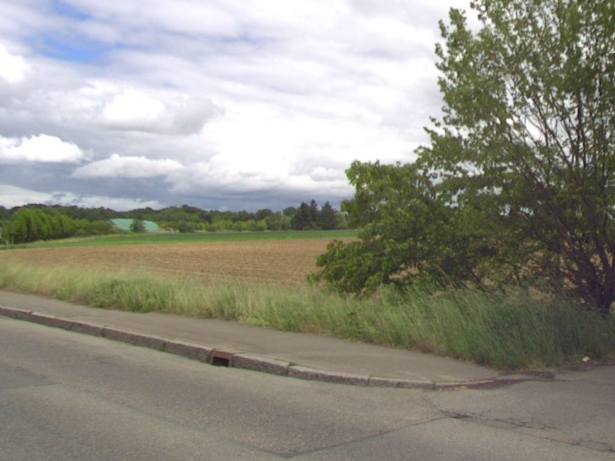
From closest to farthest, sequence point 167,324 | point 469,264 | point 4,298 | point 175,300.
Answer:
point 167,324
point 175,300
point 469,264
point 4,298

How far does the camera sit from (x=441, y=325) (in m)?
9.39

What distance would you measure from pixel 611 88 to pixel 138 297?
1012cm

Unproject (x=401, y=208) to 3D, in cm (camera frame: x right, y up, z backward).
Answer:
(197, 44, -1430)

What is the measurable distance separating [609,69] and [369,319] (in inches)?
232

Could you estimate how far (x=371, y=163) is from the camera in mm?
15688

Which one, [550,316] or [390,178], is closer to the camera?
[550,316]

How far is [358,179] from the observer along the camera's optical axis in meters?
14.6

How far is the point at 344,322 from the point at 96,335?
163 inches

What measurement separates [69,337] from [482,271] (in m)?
8.54

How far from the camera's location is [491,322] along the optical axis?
9.09m

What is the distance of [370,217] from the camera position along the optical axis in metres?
14.7

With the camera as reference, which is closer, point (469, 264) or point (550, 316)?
point (550, 316)

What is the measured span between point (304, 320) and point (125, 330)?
2771 millimetres

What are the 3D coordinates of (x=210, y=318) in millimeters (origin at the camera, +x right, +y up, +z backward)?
(-1645, -1524, -12913)

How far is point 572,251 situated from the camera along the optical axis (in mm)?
14562

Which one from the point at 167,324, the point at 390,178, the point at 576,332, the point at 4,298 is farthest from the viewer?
the point at 4,298

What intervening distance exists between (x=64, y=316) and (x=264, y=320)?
4158 mm

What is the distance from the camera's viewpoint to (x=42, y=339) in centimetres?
1181

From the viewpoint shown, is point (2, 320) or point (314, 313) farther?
point (2, 320)

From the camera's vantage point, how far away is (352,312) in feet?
34.3

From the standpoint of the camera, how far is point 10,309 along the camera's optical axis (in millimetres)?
15481

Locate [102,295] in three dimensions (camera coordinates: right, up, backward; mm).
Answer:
(-4314, -1356, -16121)
